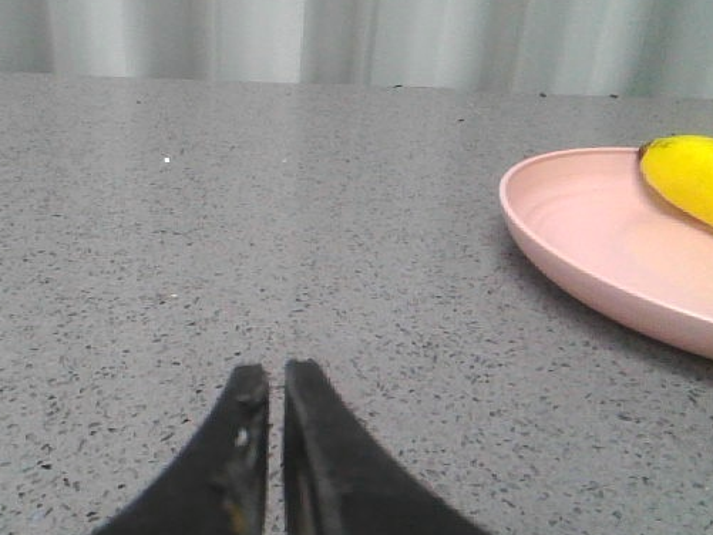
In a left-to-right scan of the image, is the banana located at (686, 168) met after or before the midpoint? after
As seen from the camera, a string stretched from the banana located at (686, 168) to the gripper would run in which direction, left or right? left
